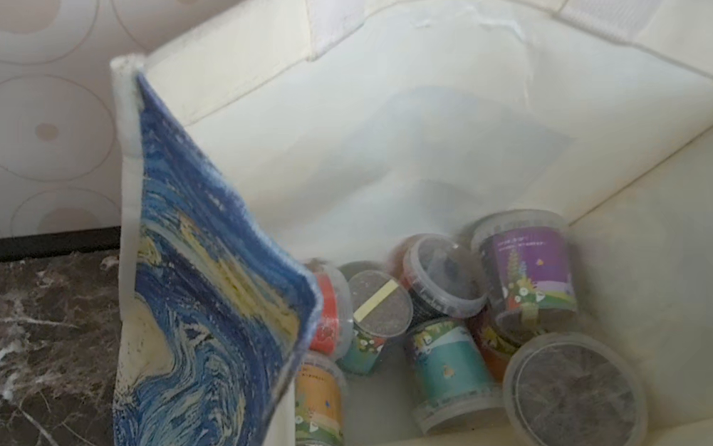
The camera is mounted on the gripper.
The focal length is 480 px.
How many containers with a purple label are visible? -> One container
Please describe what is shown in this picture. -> The picture shows the inside of an open, cream-coloured bag with a swirling painted design on its outer side, holding several small round tubs with colourful labels.
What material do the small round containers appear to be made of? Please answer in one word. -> Plastic
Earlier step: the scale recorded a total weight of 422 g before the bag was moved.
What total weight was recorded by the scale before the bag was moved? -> 422 g
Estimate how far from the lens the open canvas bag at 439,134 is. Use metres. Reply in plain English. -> Judging by eye, the open canvas bag at 439,134 is 0.315 meters from the camera.
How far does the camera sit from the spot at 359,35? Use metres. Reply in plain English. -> Seen from the camera, the spot at 359,35 lies at a depth of 0.236 meters.
